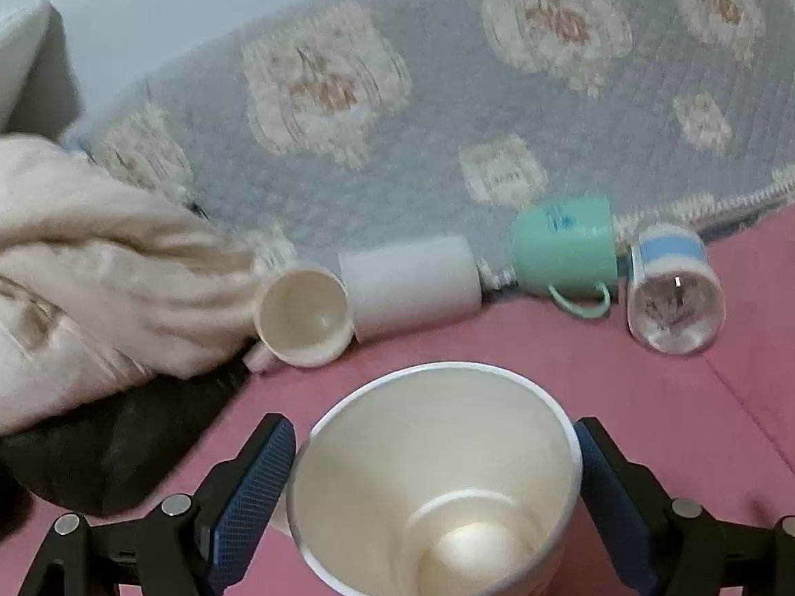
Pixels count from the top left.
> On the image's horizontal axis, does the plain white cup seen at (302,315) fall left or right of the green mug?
Left
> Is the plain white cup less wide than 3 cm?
No
